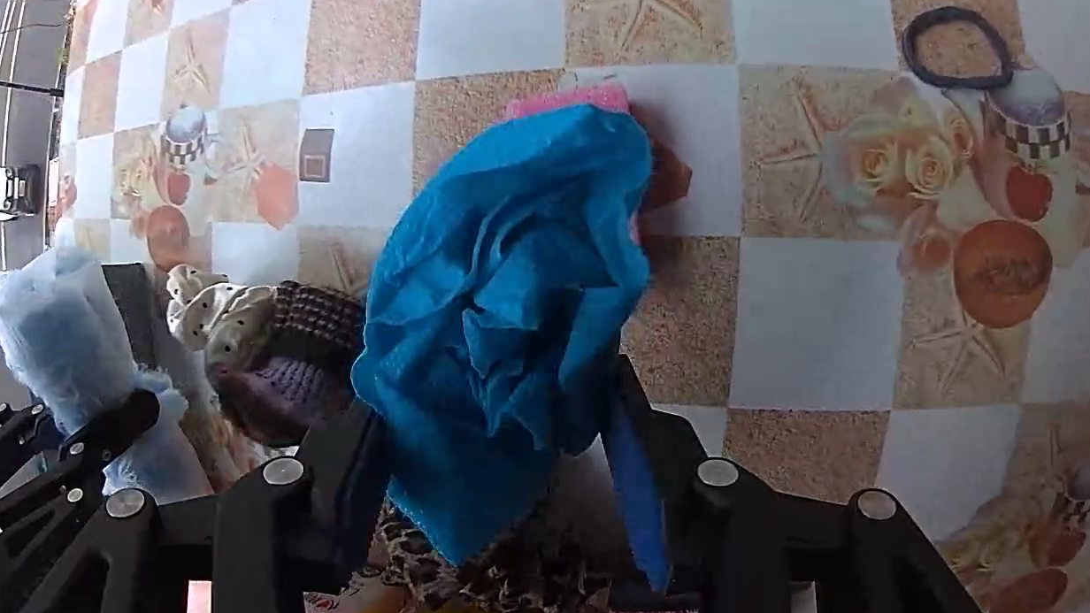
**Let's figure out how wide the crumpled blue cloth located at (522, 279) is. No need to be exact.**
approx. 5 centimetres

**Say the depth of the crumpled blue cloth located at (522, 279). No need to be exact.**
approx. 9 centimetres

